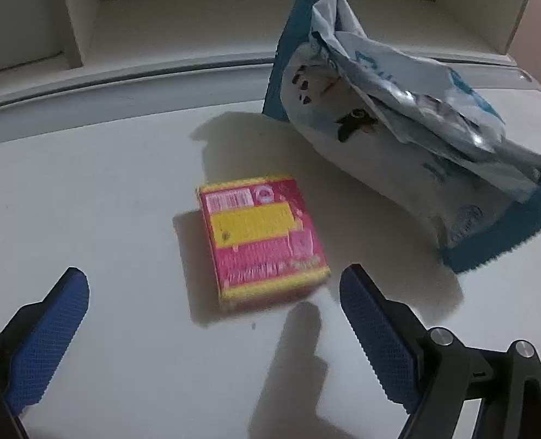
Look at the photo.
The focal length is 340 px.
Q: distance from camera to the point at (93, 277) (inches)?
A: Roughly 4.9 in.
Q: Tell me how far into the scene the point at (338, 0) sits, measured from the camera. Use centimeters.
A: Somewhere near 12.4 cm.
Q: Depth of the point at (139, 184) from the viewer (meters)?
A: Depth: 0.154 m.
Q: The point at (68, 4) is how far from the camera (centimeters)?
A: Roughly 16.0 cm.
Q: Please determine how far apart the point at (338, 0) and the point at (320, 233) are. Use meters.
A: 0.106 m or so.
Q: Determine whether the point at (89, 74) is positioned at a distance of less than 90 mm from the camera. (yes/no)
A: No.
